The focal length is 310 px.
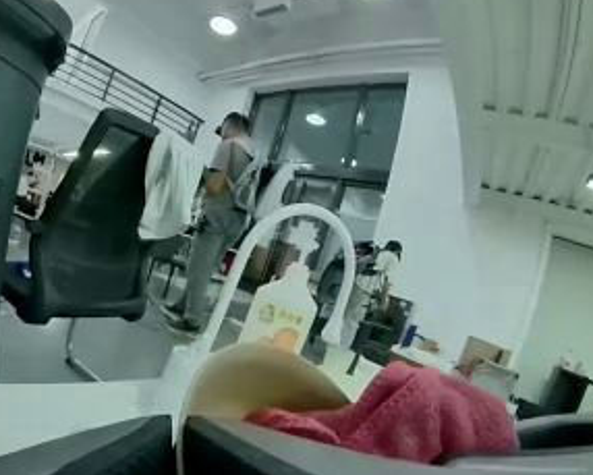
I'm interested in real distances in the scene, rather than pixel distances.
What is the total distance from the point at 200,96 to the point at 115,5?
8.989ft

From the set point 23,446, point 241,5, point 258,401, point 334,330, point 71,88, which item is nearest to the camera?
point 258,401

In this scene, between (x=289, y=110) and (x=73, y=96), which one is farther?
(x=289, y=110)

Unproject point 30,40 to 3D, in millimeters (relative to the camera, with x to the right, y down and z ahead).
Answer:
(-380, -335, 331)

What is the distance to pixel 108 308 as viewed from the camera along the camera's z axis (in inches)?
32.23

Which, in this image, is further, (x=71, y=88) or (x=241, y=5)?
(x=241, y=5)

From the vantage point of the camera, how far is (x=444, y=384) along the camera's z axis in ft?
0.43

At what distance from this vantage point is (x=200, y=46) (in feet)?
20.12

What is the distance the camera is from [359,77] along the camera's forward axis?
5614 millimetres

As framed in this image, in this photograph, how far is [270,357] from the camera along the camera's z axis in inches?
5.57

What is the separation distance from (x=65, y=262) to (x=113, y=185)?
0.26 meters

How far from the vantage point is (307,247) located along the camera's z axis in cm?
52.0

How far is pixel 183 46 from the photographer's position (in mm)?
5899

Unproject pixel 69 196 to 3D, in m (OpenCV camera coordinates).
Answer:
(-0.549, -0.119, 0.635)

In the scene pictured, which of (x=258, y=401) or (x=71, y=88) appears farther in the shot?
(x=71, y=88)

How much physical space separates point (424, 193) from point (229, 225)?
3.49 meters

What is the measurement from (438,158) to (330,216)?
15.987 feet

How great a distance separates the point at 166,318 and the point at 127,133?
2.12 metres

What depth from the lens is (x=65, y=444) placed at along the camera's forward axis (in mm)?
60

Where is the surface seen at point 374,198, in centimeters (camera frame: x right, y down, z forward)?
(128.8, -64.6, 546.7)

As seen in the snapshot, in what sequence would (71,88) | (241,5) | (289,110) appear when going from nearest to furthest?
(71,88) < (241,5) < (289,110)

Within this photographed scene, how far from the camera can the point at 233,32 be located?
5637mm

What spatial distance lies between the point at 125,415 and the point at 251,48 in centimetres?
731.8
